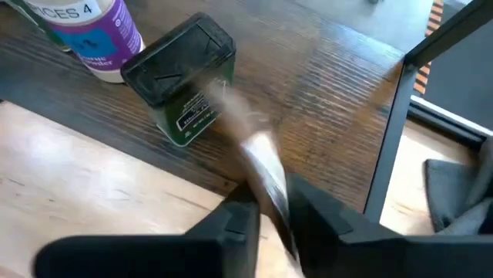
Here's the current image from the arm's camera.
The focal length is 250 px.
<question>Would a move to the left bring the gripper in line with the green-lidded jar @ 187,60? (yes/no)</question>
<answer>yes</answer>
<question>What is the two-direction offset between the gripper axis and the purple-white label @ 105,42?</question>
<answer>left by 0.105 m; up by 0.059 m</answer>
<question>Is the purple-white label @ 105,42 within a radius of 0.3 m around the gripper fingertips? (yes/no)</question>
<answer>yes</answer>
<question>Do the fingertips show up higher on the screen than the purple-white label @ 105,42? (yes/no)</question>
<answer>no</answer>
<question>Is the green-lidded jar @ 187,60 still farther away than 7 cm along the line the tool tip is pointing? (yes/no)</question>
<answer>no</answer>
